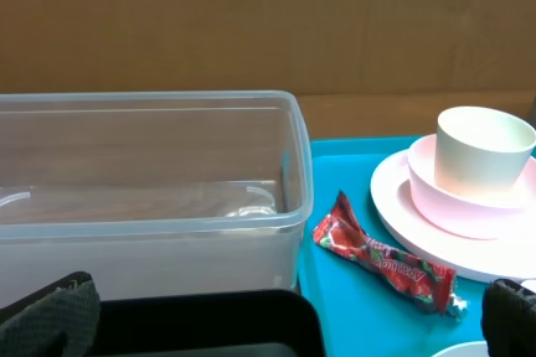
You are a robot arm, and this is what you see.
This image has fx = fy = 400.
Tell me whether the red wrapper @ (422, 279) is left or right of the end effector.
right
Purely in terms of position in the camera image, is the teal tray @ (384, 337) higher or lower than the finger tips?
Lower
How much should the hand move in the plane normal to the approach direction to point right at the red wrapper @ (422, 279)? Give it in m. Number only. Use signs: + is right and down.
0.088, 0.124
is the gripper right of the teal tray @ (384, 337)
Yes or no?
No
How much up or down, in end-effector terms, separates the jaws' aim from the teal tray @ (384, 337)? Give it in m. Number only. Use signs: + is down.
0.154
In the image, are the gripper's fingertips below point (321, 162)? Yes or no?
Yes
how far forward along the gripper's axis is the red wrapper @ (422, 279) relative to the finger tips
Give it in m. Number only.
0.136
